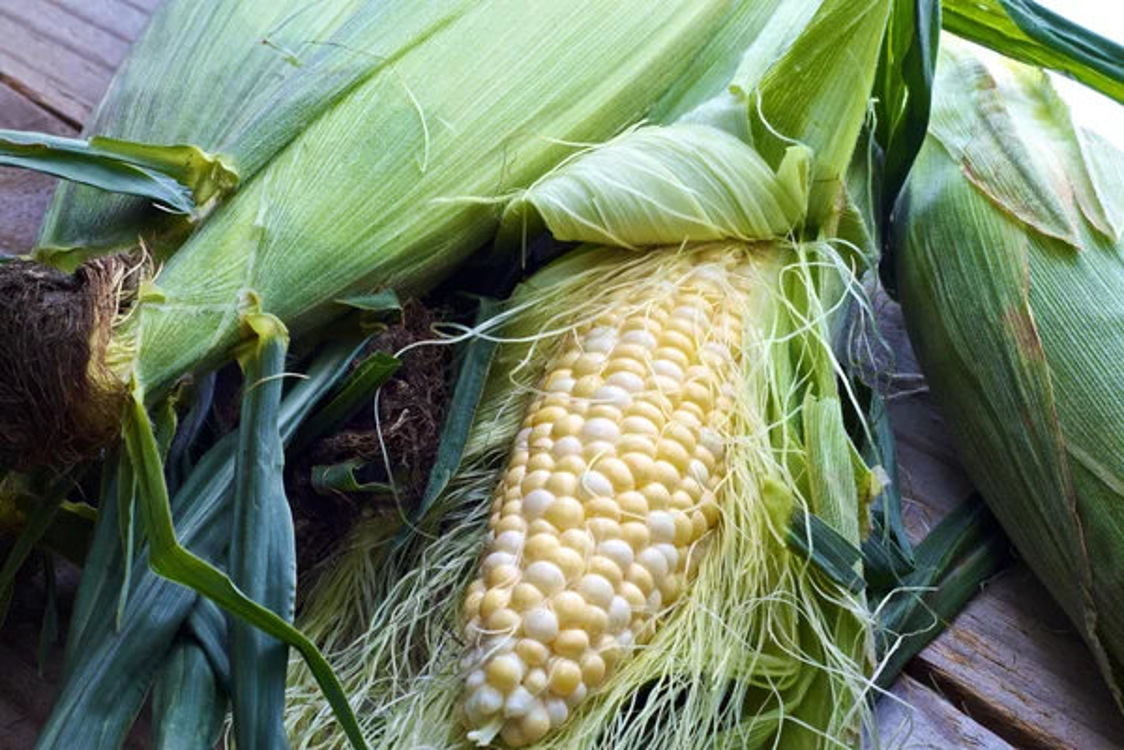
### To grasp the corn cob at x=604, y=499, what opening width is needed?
About 5.2 cm.

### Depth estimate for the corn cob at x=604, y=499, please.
About 42.5 cm.

